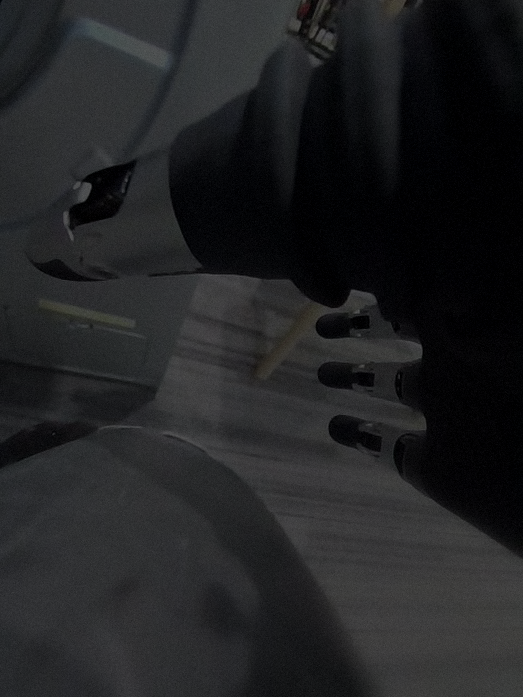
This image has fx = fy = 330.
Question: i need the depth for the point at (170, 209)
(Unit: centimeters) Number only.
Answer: 5.7

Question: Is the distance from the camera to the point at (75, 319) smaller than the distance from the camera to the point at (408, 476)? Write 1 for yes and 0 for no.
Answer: 0

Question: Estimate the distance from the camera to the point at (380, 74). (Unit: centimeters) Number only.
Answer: 4.1

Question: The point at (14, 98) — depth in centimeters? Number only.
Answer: 21.1

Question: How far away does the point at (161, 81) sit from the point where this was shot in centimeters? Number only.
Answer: 21.0

